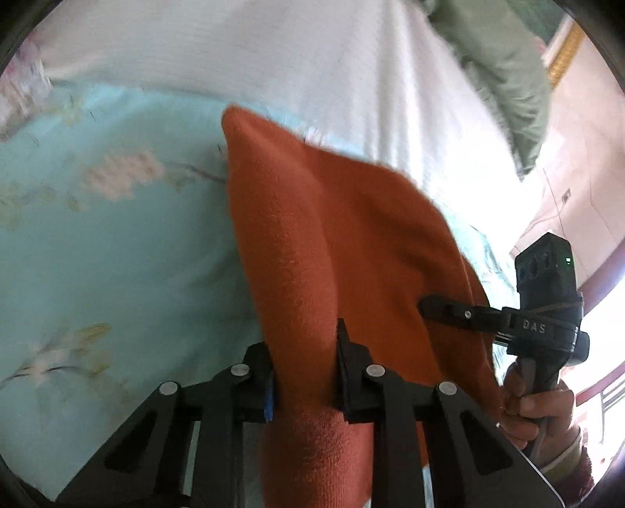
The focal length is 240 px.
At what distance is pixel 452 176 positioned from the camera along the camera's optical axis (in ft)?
1.351

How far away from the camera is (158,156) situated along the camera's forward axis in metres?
0.189

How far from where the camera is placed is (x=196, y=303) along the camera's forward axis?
0.153 metres

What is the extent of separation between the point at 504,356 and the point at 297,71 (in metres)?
0.553

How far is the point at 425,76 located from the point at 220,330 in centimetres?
42.0

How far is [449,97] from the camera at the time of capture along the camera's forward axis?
0.286 meters

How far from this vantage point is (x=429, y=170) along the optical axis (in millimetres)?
398

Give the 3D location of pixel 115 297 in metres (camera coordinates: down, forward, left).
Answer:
(0.024, 0.125, 0.131)

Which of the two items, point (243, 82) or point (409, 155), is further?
point (409, 155)

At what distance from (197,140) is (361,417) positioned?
10.86 inches

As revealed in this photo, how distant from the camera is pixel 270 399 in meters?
0.067

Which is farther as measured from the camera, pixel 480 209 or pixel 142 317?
pixel 480 209

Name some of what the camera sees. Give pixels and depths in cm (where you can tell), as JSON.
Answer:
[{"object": "bed", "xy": [117, 242], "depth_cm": 14.1}, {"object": "rust-orange garment", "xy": [344, 242]}]

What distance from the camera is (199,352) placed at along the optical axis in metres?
0.136

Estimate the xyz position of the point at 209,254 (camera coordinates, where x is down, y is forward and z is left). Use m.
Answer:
(-0.006, 0.175, 0.076)

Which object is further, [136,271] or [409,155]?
[409,155]

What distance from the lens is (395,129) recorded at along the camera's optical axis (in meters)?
0.325
